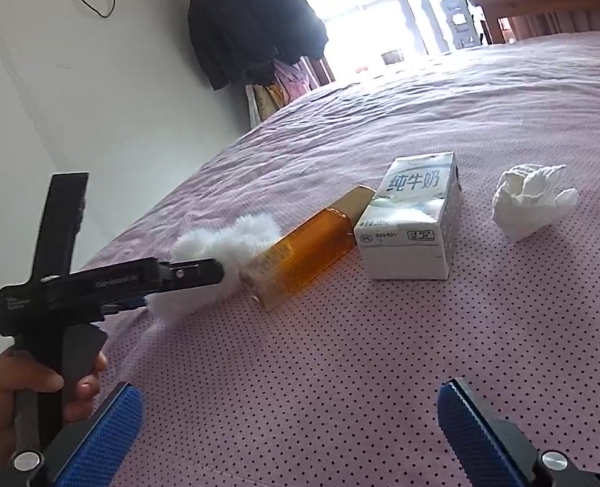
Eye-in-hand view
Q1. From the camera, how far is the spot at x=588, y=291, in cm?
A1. 15.0

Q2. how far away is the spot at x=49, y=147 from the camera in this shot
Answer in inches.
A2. 48.2

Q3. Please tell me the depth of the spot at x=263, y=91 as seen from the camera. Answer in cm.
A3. 220.0

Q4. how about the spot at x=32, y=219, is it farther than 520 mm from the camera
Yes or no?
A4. yes

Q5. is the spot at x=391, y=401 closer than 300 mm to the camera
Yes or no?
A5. yes

